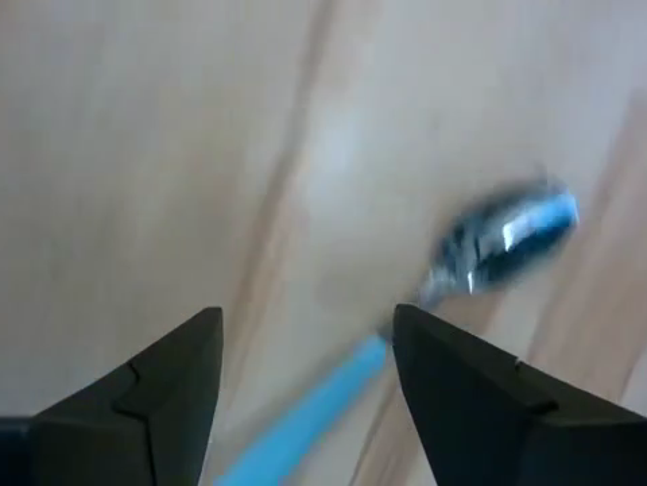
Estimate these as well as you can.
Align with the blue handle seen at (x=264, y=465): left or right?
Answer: Left.
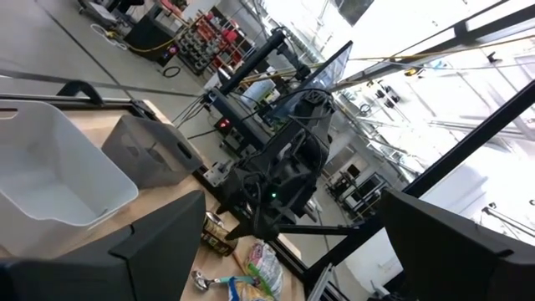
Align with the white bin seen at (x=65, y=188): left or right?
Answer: Left.
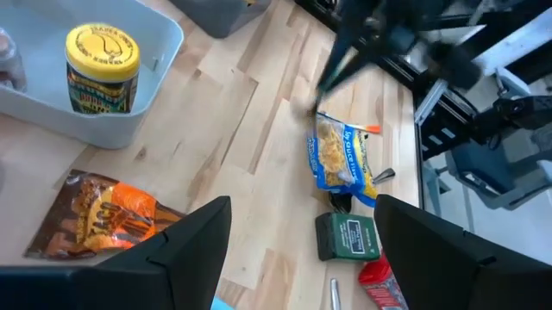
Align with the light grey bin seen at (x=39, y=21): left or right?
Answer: Left.
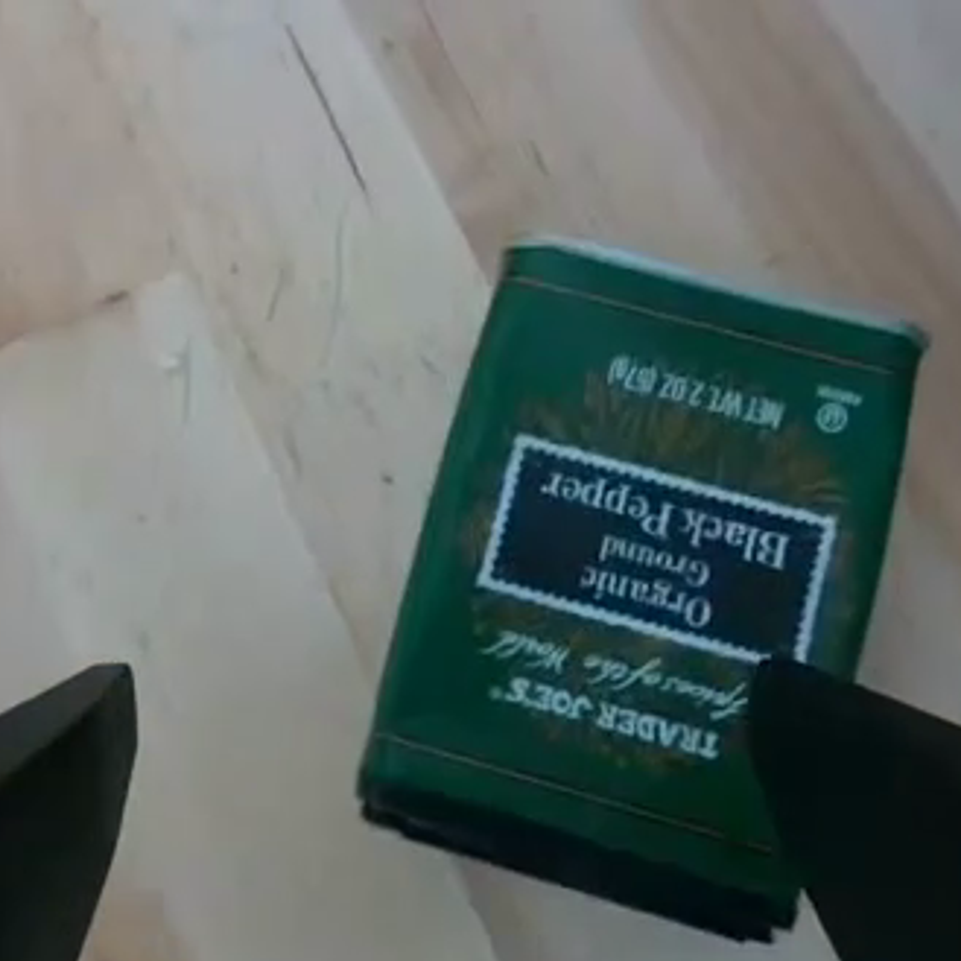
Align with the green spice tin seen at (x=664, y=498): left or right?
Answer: Right.
